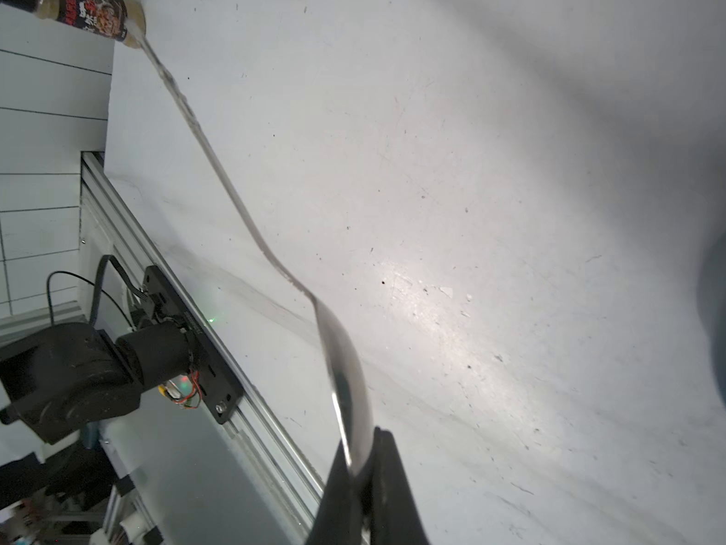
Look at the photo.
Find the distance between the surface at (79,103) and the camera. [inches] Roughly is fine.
16

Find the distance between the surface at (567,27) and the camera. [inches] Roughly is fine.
5

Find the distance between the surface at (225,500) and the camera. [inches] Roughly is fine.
16

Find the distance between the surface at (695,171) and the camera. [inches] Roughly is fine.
5

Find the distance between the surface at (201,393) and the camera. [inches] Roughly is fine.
15

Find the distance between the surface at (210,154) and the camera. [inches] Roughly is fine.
12

